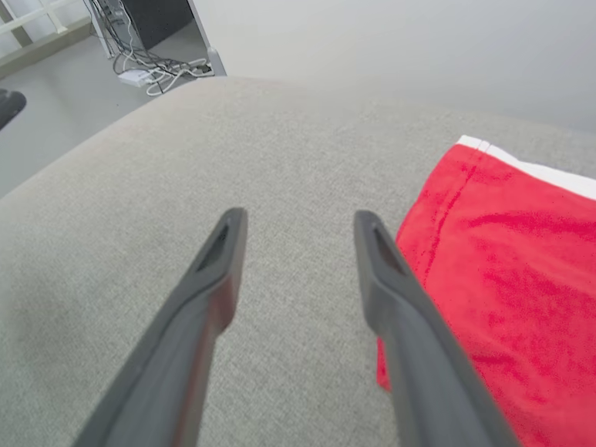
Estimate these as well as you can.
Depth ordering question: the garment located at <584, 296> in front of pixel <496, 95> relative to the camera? yes
